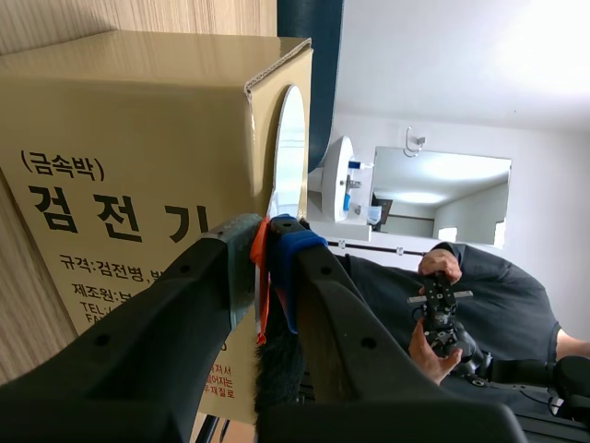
In this image, the depth of the box near (120, 166) is roughly 117 mm.
Of the pair pixel (378, 76) and pixel (111, 48), the one farther out is pixel (378, 76).
Of the disc near (289, 157) and pixel (117, 76), the camera is farther from the disc near (289, 157).
As the crow flies, pixel (111, 48) to the box near (120, 166) is 60 mm.
As the crow flies, pixel (571, 209) to the disc near (289, 157) is 2841 mm.
